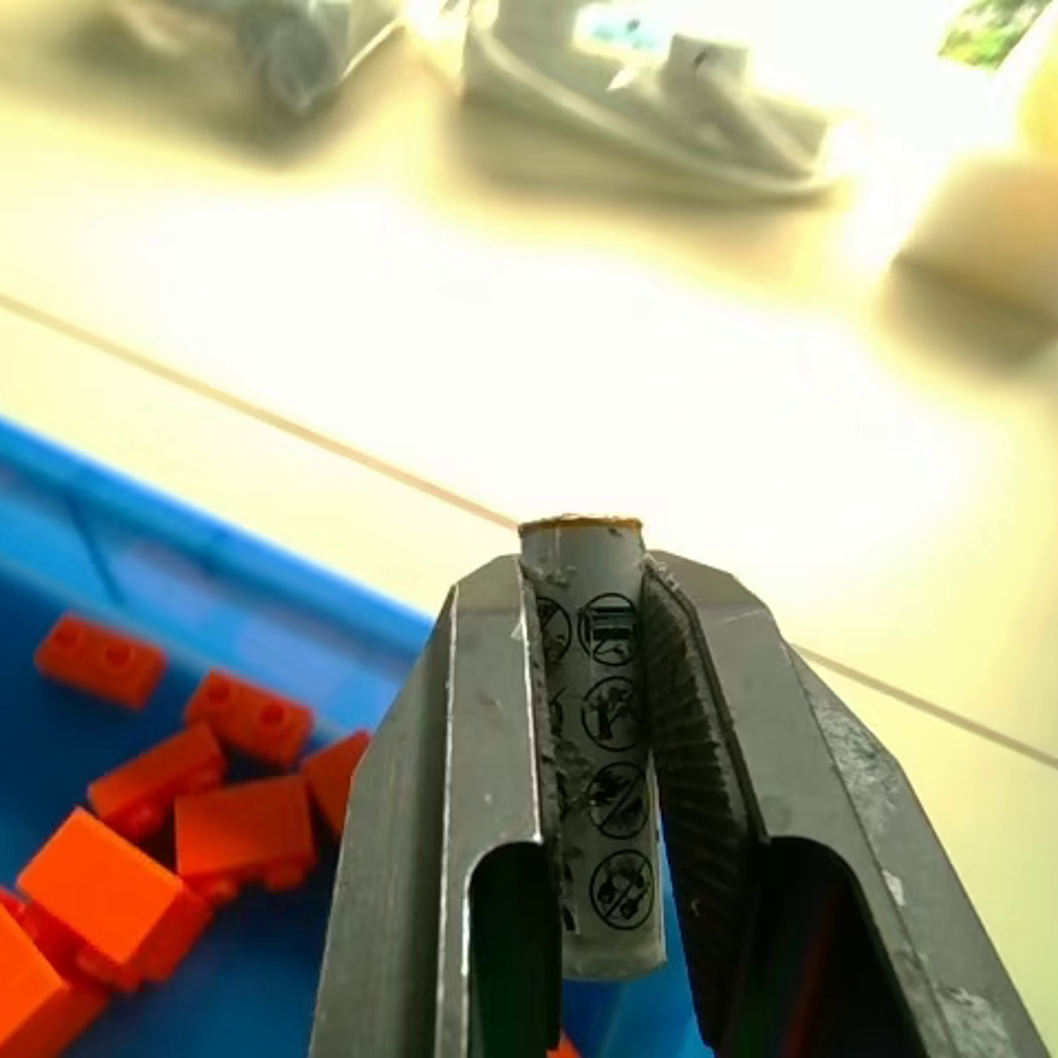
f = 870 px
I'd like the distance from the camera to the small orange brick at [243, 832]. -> Roughly 20 cm.
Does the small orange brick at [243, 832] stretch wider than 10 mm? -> Yes.
